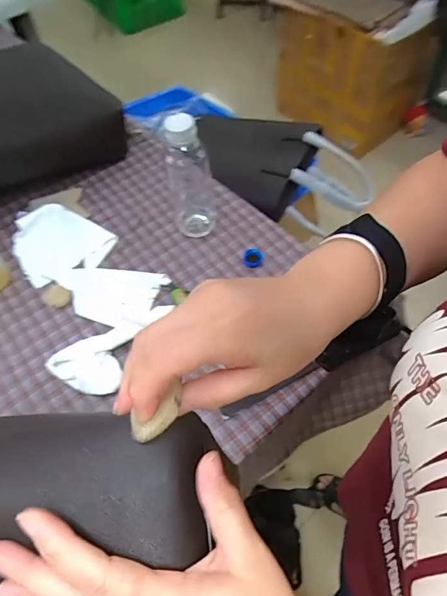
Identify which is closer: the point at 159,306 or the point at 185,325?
the point at 185,325

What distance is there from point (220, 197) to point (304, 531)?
879mm

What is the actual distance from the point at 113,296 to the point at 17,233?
0.694ft

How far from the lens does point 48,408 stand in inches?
21.47

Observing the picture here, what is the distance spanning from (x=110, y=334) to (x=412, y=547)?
48.1cm

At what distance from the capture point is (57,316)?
0.63 metres

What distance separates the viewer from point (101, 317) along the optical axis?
24.40 inches

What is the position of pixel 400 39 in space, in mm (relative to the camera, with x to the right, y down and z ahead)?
(682, -974, 1655)

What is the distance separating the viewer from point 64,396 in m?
0.55

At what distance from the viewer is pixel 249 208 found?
73.8cm

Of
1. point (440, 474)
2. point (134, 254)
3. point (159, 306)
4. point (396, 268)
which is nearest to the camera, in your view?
point (440, 474)

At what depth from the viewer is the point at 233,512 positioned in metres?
0.19

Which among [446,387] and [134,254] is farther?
[134,254]

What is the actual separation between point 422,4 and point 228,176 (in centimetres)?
125.0

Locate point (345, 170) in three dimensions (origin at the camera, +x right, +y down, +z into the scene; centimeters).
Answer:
(32.7, -32.8, 111.7)

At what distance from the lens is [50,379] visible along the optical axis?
0.56m

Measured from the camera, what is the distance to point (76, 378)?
1.793ft

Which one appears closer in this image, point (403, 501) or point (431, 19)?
point (403, 501)

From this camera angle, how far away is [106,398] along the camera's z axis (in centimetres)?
53.9

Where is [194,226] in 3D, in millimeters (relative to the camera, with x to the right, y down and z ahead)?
(-46, -112, 706)

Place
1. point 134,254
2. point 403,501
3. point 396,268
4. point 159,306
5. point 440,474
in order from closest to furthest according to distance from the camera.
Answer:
point 440,474 → point 403,501 → point 396,268 → point 159,306 → point 134,254

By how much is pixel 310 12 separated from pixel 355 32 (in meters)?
0.23

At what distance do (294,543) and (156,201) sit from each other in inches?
35.67
